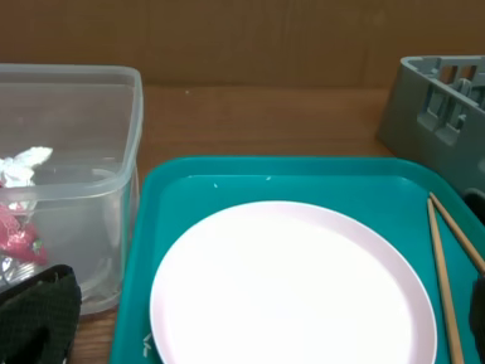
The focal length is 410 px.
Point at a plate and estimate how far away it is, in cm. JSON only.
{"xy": [289, 291], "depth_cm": 29.2}
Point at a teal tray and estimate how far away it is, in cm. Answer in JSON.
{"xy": [374, 188], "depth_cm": 42.2}
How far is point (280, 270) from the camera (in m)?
0.31
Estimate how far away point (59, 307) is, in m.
0.09
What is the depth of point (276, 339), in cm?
25.9
